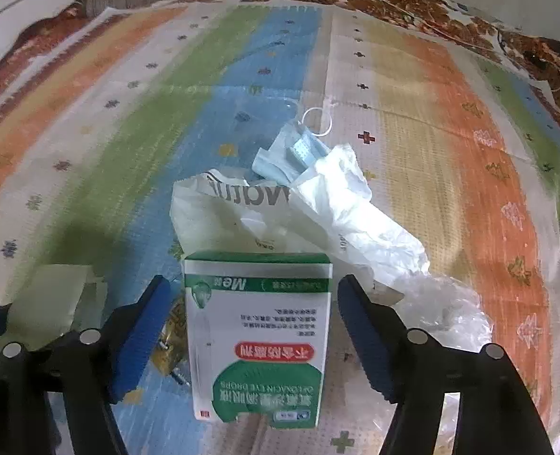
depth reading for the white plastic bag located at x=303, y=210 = 15.3 cm
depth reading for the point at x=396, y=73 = 40.1 cm
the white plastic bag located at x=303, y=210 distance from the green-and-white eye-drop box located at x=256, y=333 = 6.7 cm
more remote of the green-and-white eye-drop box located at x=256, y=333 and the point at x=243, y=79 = the point at x=243, y=79
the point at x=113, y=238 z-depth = 22.4 cm
